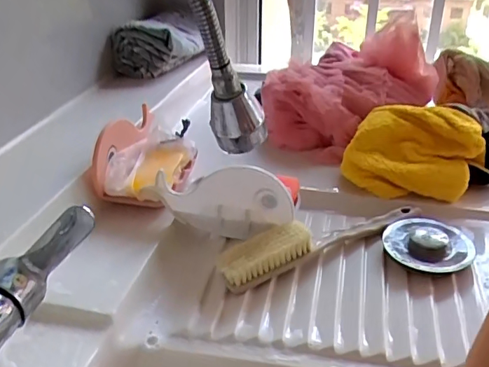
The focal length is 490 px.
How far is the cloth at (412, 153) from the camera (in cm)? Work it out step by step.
Opposite edges: (343, 153), (485, 153)
Actual size across the line of sight ≈ 16.3 cm
Apparent size = 485 - 343 = 142 px
Distance from the camera = focal length × actual size / apparent size = 490 × 16.3 / 142 = 56.2 cm
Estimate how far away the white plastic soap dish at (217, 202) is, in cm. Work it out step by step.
Opposite edges: (141, 195), (285, 186)
Actual size across the line of sight ≈ 14.9 cm
Apparent size = √((285 - 141)² + (195 - 186)²) = 144 px
Distance from the camera = focal length × actual size / apparent size = 490 × 14.9 / 144 = 50.7 cm
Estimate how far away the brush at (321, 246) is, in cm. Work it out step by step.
Opposite edges: (226, 288), (418, 207)
Actual size across the line of sight ≈ 20.8 cm
Apparent size = √((418 - 226)² + (288 - 207)²) = 208 px
Distance from the camera = focal length × actual size / apparent size = 490 × 20.8 / 208 = 49.0 cm
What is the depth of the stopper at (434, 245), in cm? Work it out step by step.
Opposite edges: (381, 237), (475, 254)
Actual size across the line of sight ≈ 9.4 cm
Apparent size = √((475 - 381)² + (254 - 237)²) = 96 px
Distance from the camera = focal length × actual size / apparent size = 490 × 9.4 / 96 = 48.0 cm
